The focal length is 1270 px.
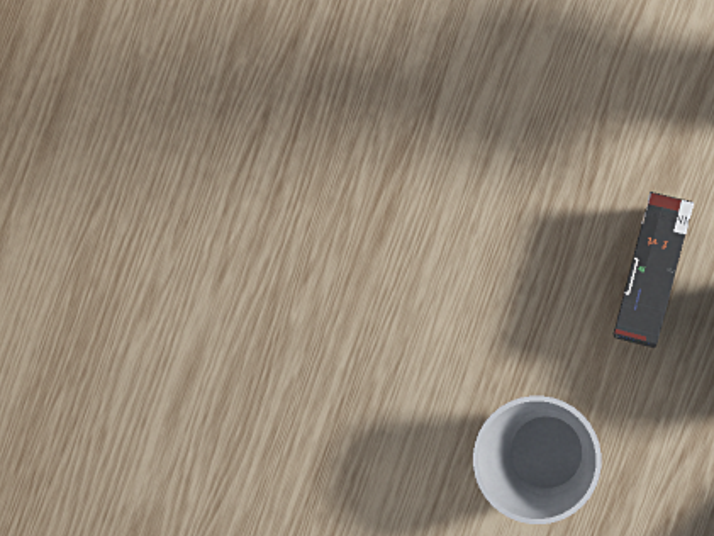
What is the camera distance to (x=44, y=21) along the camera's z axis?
919 millimetres

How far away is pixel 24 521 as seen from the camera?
890 millimetres

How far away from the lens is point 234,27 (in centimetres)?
89.0

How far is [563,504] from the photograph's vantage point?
747 mm

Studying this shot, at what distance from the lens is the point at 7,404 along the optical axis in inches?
35.46

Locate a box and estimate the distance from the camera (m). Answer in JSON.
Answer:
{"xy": [653, 270], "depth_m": 0.744}

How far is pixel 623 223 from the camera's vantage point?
2.695ft

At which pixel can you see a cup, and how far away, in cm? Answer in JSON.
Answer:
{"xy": [536, 460], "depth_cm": 81.5}
